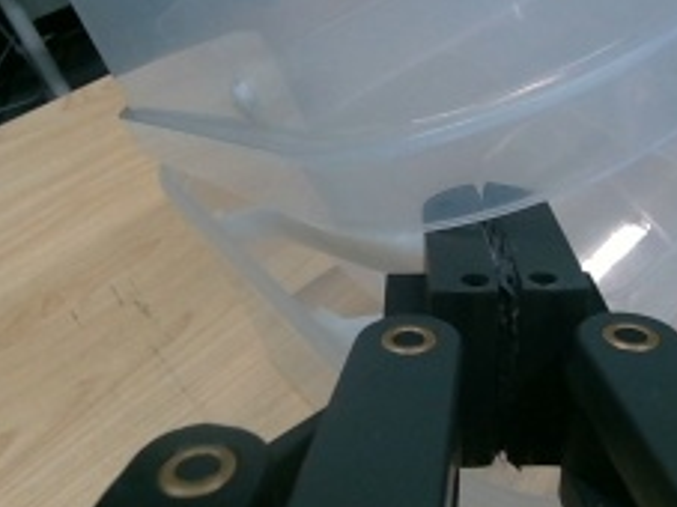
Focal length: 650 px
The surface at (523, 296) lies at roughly 0.09 m from the camera.
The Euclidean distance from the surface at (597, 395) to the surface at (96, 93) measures 0.46 m.
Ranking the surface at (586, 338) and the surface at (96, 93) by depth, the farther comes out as the surface at (96, 93).
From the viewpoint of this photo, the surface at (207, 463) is 0.07 m away.
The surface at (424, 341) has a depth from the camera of 0.08 m.
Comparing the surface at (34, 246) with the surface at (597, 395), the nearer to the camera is the surface at (597, 395).
